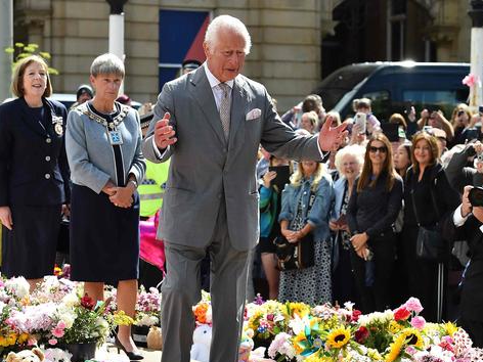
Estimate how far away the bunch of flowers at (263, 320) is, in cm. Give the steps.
Edges: (244, 320), (288, 320)
True size: about 31.8 cm
Size in the image = 288 - 244 = 44 px
Focal length: about 2210 px
Distance = focal length * true size / size in the image = 2210 * 31.8 / 44 = 1597.2 cm
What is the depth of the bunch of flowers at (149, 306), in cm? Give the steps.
Edges: (151, 287), (148, 326)
True size: about 29.5 cm
Size in the image = sqrt((151 - 148)^2 + (326 - 287)^2) = 39 px
Distance = focal length * true size / size in the image = 2210 * 29.5 / 39 = 1671.7 cm
